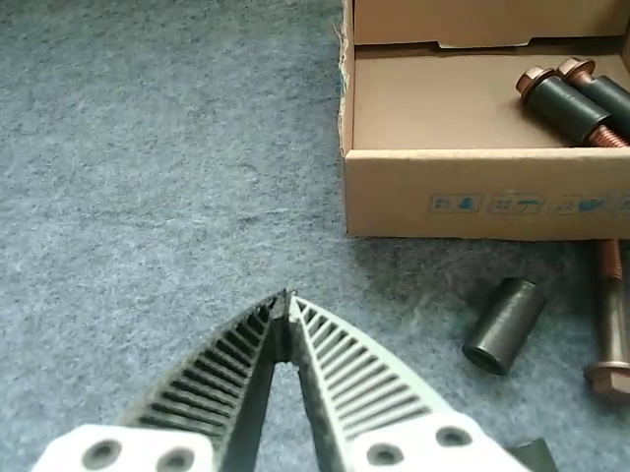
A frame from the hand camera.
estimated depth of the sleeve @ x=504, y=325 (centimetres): 16.3
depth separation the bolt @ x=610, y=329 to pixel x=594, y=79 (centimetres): 5.0
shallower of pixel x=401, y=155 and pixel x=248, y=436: pixel x=248, y=436
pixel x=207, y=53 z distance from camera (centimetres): 28.8
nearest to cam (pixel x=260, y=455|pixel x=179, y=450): pixel x=179, y=450
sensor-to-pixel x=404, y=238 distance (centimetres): 20.3
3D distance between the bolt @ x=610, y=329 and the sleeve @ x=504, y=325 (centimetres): 4.0
